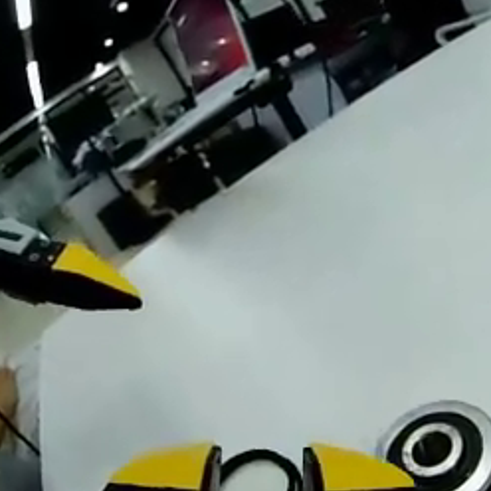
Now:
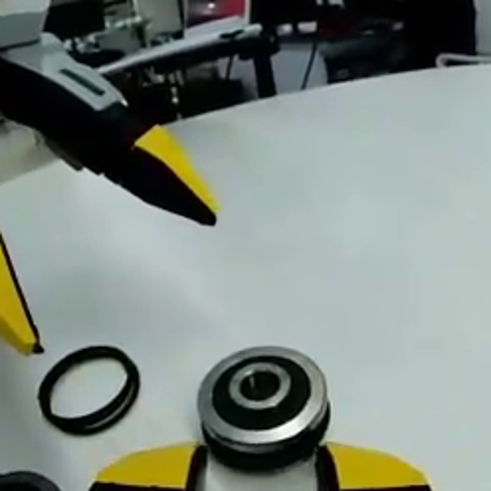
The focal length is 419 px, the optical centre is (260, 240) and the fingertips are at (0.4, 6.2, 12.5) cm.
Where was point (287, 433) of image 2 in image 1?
out of view
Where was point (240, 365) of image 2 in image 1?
[409, 430]
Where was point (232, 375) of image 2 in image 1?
[402, 443]
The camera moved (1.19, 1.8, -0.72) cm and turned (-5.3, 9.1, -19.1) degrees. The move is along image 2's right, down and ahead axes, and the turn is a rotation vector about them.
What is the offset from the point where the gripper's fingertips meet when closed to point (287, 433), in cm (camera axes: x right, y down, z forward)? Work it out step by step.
Same point in image 1: out of view, so can't triangulate
Estimated depth ≈ 11.0 cm
Right of the camera ≈ 0.8 cm
Down from the camera ≈ 5.5 cm
From the fingertips = (right, down, depth) − fingertips = (0.8, 5.5, 11.0) − (0.4, 6.2, 12.5) = (0.4, -0.7, -1.5) cm
Would closing now pinch that exact spot? yes
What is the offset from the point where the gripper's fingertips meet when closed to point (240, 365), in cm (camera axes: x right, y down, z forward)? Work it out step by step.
Same point in image 1: (409, 430)
Lens distortion: too large to triangulate
Estimated depth ≈ 13.6 cm
Right of the camera ≈ -0.7 cm
Down from the camera ≈ 4.2 cm
From the fingertips = (right, down, depth) − fingertips = (-0.7, 4.2, 13.6) − (0.4, 6.2, 12.5) = (-1.1, -2.0, 1.1) cm
Would closing now pinch that exact spot? no
